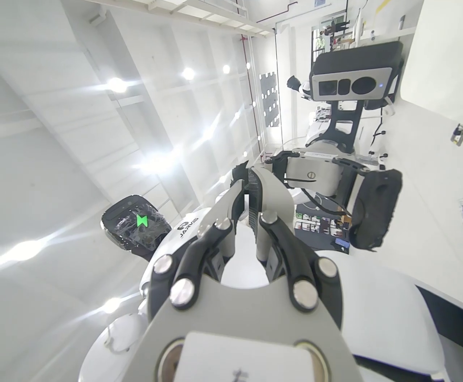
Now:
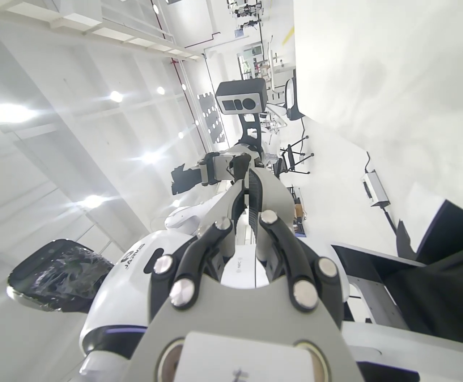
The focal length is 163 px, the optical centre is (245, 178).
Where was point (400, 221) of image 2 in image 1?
out of view
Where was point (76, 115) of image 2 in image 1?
[158, 90]
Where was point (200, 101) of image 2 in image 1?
[261, 81]
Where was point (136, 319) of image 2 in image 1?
hidden
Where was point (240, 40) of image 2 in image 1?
[319, 10]
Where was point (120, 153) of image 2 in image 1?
[185, 127]
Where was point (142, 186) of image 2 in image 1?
[197, 159]
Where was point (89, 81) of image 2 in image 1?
[170, 58]
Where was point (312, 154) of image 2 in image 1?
[386, 154]
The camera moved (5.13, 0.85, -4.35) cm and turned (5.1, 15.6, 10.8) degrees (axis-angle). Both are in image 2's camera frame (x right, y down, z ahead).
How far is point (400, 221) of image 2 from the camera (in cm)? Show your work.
Same point in image 1: out of view, so can't triangulate
Depth by eye ≈ 64.0 cm
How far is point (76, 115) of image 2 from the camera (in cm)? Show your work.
Same point in image 1: (158, 90)
Lens distortion: small
Without the rotation = (158, 90) rotated by (-5.1, -15.6, -10.8) degrees = (77, 116)
Shift in x = 77 - 76 = 1 px, too small to triangulate
Depth by eye ≈ 339.0 cm
